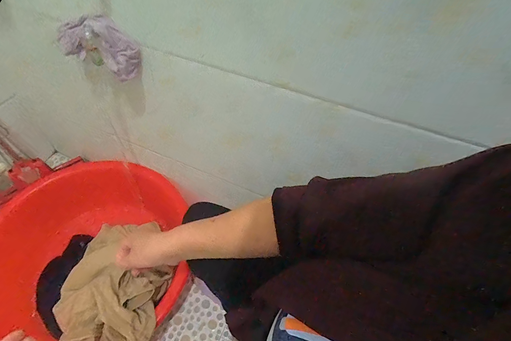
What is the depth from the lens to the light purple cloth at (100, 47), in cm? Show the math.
Edge pixels: (58, 27), (141, 66)
Actual size parallel to the image plane ~ 16.6 cm
Apparent size = sqrt((141 - 58)**2 + (66 - 27)**2) = 92 px
Focal length ~ 260 px
Depth = focal length * actual size / apparent size = 260 * 16.6 / 92 = 46.9 cm
